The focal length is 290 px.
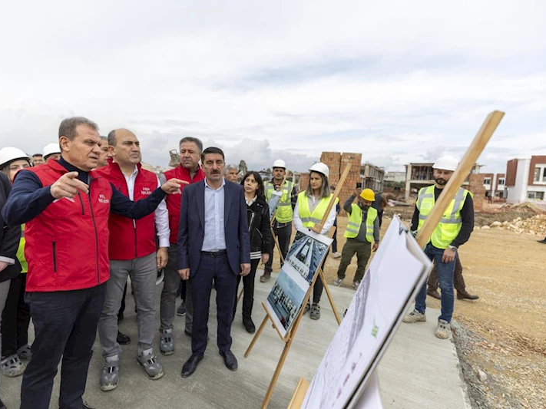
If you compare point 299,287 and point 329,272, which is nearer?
point 299,287

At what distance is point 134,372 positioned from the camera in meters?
2.61

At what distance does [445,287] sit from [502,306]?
2.70 meters

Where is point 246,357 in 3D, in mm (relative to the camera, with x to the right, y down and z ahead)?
(-267, 1531, 2932)

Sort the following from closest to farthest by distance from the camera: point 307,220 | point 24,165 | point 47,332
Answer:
point 47,332
point 24,165
point 307,220

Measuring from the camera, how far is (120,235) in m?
2.39

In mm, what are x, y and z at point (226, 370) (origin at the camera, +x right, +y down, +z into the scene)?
(-435, 1551, 2727)

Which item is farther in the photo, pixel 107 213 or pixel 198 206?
pixel 198 206

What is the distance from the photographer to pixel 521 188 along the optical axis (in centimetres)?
3640

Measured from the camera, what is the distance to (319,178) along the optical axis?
3922mm

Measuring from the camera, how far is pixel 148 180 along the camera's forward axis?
8.76 feet

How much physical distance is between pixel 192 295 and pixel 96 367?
1106 mm

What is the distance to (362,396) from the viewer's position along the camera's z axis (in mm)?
923

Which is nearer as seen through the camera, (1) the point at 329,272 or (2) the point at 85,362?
(2) the point at 85,362

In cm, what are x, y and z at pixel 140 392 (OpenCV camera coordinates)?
(-110, 156, 238)

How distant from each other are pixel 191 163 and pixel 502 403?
12.1 feet

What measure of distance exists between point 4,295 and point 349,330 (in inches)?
96.1

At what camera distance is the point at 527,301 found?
561cm

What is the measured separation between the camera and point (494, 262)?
8409 millimetres

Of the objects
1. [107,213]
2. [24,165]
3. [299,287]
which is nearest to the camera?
[107,213]

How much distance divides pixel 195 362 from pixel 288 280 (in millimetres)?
1154

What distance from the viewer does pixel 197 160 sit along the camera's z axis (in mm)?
3237

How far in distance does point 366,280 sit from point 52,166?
1.96 meters
